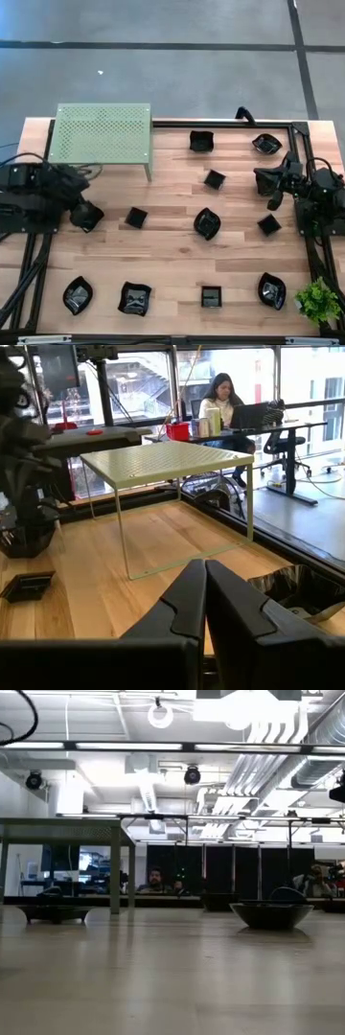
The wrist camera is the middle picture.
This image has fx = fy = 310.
the dish at pixel (302,590) horizontal offset from tool tip - Right by 5.5 inches.
Hand cam up/down from the tool axis for the dish at pixel (302,590) - Down.
tool tip to the dish at pixel (302,590) along axis - 9.1 inches.
